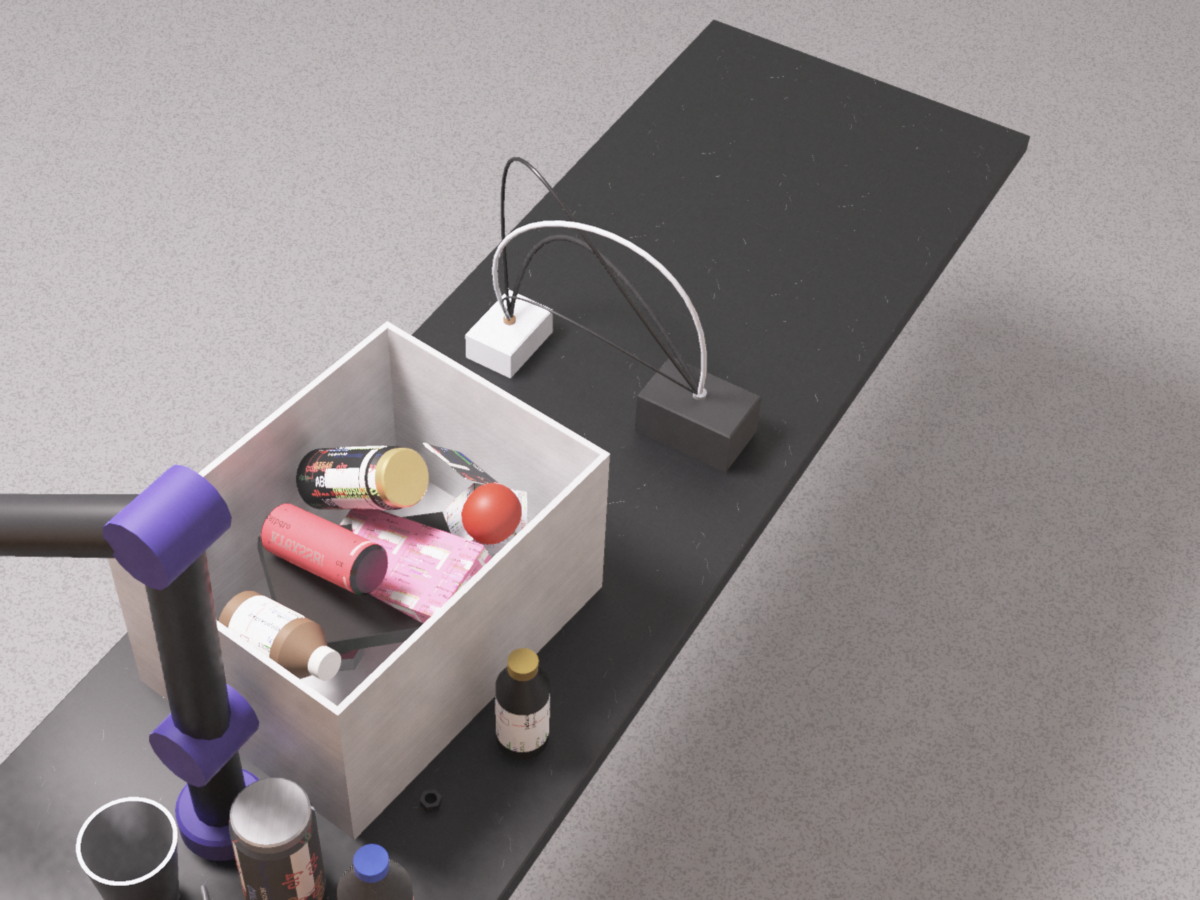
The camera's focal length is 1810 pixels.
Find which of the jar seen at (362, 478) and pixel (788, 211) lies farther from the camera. pixel (788, 211)
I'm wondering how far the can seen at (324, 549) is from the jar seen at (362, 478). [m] 0.09
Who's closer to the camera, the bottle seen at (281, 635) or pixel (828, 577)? bottle seen at (281, 635)
